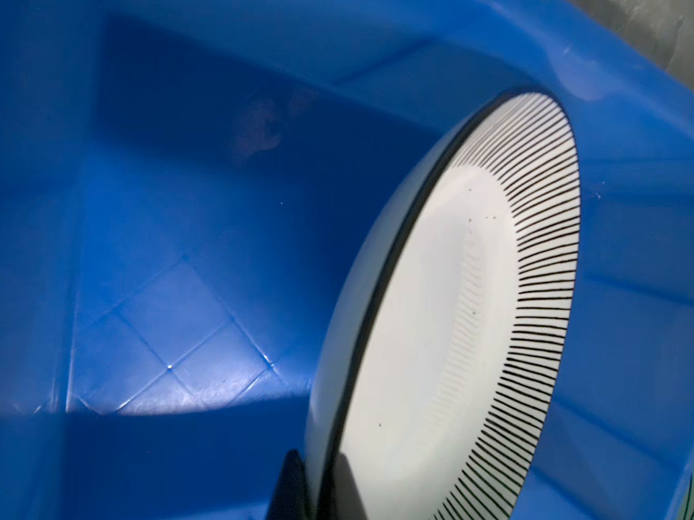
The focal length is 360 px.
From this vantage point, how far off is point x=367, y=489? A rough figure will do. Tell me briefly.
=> Measured from the camera, point x=367, y=489 is 14 centimetres away.
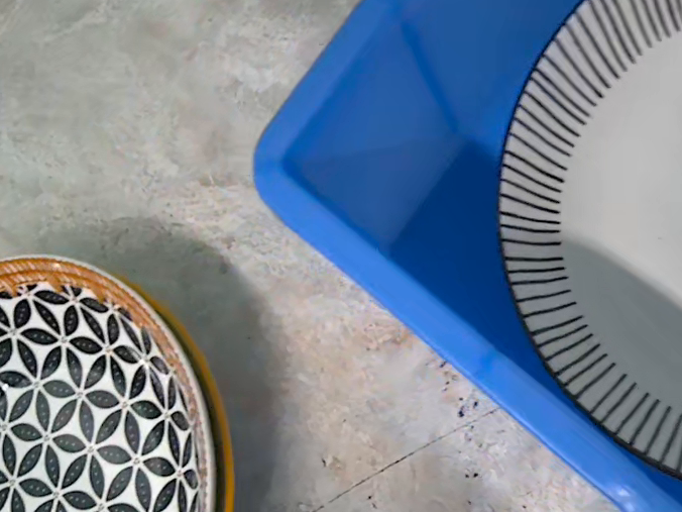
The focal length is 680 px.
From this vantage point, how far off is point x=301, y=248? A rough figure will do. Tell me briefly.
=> Measured from the camera, point x=301, y=248 is 34 centimetres away.
